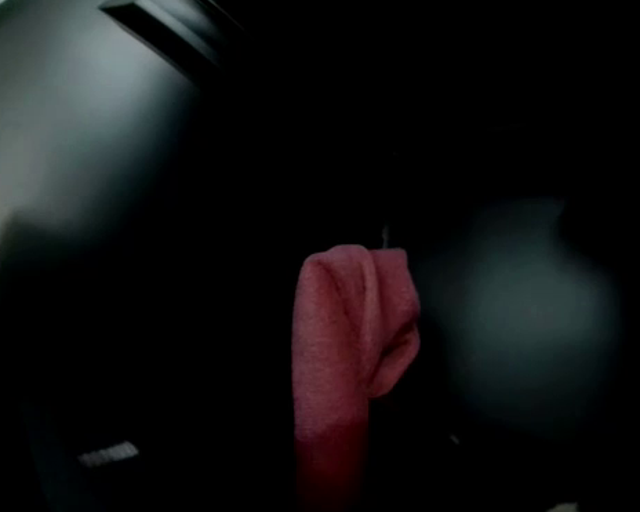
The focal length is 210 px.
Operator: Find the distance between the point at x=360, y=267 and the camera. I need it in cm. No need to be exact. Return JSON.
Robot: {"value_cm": 8}
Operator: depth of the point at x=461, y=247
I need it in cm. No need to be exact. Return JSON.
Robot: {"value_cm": 14}
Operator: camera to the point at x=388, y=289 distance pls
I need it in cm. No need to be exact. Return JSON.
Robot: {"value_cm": 9}
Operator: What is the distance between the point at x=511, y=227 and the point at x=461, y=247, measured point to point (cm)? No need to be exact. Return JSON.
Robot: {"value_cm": 4}
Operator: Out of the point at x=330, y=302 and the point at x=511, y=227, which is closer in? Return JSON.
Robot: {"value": "point at x=330, y=302"}
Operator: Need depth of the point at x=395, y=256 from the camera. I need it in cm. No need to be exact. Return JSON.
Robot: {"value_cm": 10}
